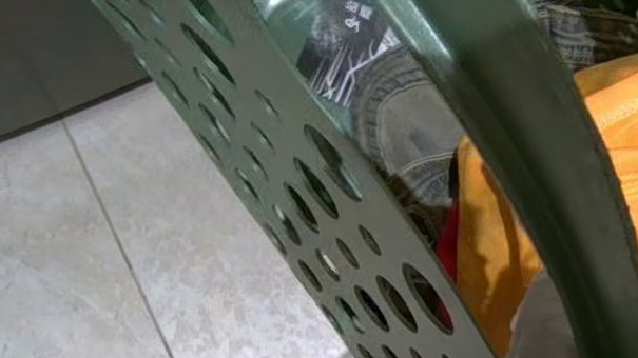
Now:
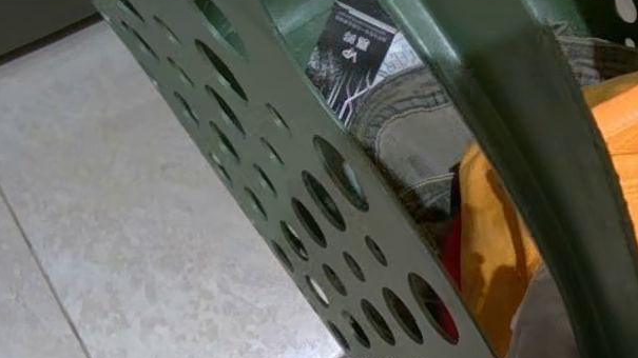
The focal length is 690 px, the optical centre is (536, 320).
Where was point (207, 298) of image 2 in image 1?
[291, 322]
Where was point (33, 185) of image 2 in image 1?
[135, 211]
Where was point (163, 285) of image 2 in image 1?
[252, 308]
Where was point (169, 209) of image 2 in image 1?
[259, 235]
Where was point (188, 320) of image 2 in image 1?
[273, 342]
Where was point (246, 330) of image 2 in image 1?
[327, 353]
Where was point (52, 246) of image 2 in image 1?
[150, 269]
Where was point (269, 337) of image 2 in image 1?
out of view
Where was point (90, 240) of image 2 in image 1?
[185, 264]
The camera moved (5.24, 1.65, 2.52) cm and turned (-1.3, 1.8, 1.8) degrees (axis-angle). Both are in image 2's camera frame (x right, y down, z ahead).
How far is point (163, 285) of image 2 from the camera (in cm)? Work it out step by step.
Match in image 1: (252, 308)
Lens distortion: small
Corrected for the turn = (252, 308) rotated by (1.3, -1.8, -1.8) degrees = (226, 301)
Disparity in x = 226 - 163 = 63 px
Pixels from centre = 226 - 536 = -310 px
Depth = (focal length × move right - pixels from centre × move ahead) / disparity = (690 × 5.24 - (-310) × 2.52) / 63 = (3615.6 - (-781.2)) / 63 = 4396.8 / 63 = 69.8 cm
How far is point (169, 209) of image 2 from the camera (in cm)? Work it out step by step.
Match in image 1: (259, 235)
Lens distortion: small
Corrected for the turn = (259, 235) rotated by (1.3, -1.8, -1.8) degrees = (230, 227)
Disparity in x = 230 - 169 = 61 px
Pixels from centre = 230 - 536 = -306 px
Depth = (focal length × move right - pixels from centre × move ahead) / disparity = (690 × 5.24 - (-306) × 2.52) / 61 = (3615.6 - (-771.12)) / 61 = 4386.72 / 61 = 71.9 cm
